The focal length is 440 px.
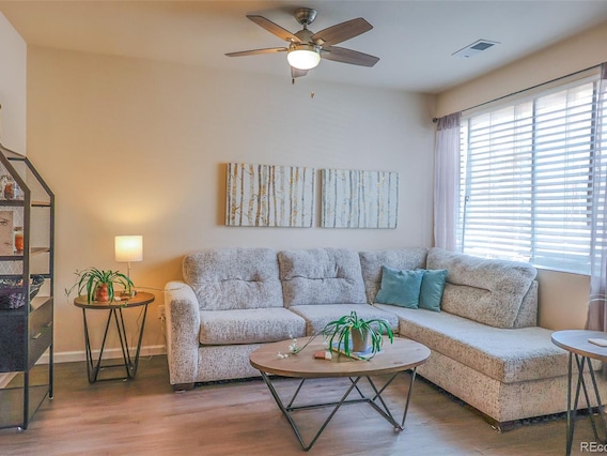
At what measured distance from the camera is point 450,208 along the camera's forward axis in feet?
15.2

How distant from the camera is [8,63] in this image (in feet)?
10.9

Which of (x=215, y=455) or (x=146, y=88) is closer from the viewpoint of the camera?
(x=215, y=455)

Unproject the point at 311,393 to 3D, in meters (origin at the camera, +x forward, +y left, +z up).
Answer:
(3.26, -0.06, -1.21)

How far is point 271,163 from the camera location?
4.39 m

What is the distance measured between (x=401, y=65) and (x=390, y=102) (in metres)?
0.80

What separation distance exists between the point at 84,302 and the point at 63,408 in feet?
2.53

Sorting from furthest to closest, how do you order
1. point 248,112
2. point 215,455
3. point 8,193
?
point 248,112 > point 8,193 > point 215,455

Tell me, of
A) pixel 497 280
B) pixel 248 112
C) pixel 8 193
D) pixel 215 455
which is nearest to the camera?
pixel 215 455

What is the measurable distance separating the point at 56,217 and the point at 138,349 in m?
1.37

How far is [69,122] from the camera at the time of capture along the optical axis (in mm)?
3848

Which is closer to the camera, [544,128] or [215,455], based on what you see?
[215,455]

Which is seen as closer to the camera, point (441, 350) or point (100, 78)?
point (441, 350)

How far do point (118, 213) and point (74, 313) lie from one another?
940 mm

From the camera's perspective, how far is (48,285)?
150 inches

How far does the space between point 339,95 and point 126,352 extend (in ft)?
10.5

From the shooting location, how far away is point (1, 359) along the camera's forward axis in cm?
252

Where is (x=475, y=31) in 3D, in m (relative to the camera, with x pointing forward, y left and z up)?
(3.23, -1.25, 1.43)

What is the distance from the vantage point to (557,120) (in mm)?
3471

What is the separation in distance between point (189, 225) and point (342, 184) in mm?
1587

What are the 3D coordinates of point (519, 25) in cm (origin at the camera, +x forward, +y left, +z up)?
(310, -152, 143)

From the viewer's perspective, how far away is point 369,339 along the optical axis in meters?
2.64

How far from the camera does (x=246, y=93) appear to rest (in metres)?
4.30
